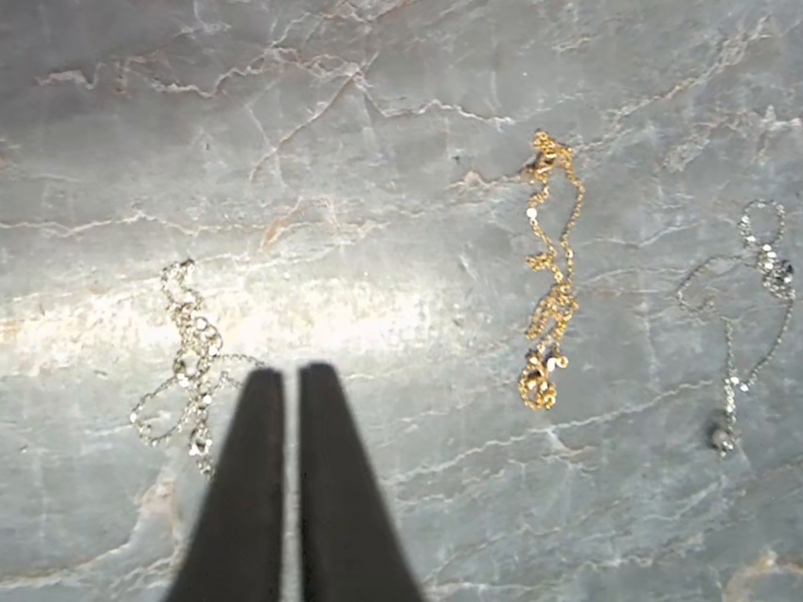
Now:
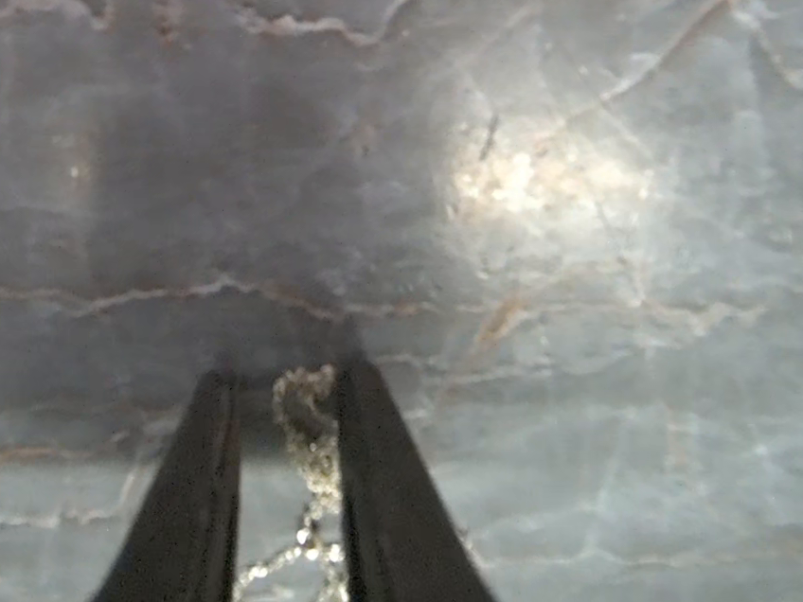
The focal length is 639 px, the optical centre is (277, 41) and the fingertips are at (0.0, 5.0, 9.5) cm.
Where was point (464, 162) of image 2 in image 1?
[251, 151]
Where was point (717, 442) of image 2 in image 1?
[379, 298]
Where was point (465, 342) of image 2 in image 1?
[256, 245]
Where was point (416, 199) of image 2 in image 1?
[230, 169]
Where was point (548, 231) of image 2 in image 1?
[290, 185]
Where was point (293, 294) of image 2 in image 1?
[173, 221]
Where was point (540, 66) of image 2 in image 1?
[280, 107]
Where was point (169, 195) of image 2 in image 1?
[116, 169]
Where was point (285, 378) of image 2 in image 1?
[169, 270]
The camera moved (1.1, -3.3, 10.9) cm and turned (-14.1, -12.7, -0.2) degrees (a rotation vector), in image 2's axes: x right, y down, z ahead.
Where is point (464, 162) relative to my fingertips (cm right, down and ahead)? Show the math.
In image 1: (251, 151)
Lens distortion: small
Without the rotation = (251, 151) rotated by (14.1, 12.7, 0.2) degrees = (394, -7)
Shift in y = -7 - 162 = -169 px
Pixels from centre = -7 - 41 = -48 px
Depth = (focal length × move down - pixels from centre × move ahead) / shift = (639 × (-3.3) - (-48) × 10.9) / (-169) = (-2108.7 - (-523.2)) / (-169) = -1585.5 / (-169) = 9.4 cm
Right of the camera = (x - centre x) × depth / focal length = (464 - 277) × 9.4 / 639 = 2.8 cm
Down from the camera = (y - centre y) × depth / focal length = (162 - 41) × 9.4 / 639 = 1.8 cm
Offset = (right, down, depth) - fingertips = (2.8, 1.8, 9.4) - (0.0, 5.0, 9.5) = (2.8, -3.2, -0.1) cm
Between the fingers? no
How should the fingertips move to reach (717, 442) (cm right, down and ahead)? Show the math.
In image 1: (379, 298)
Lens distortion: small
Without the rotation = (379, 298) rotated by (14.1, 12.7, 0.2) degrees = (520, 138)
Shift in y = 138 - 442 = -304 px
Pixels from centre = 138 - 41 = 97 px
Depth = (focal length × move down - pixels from centre × move ahead) / shift = (639 × (-3.3) - 97 × 10.9) / (-304) = (-2108.7 - 1057.3) / (-304) = -3166 / (-304) = 10.4 cm
Right of the camera ≈ 7.2 cm
Down from the camera ≈ 6.1 cm
Offset = (right, down, depth) - fingertips = (7.2, 6.1, 10.4) - (0.0, 5.0, 9.5) = (7.2, 1.1, 0.9) cm
Between the fingers? no
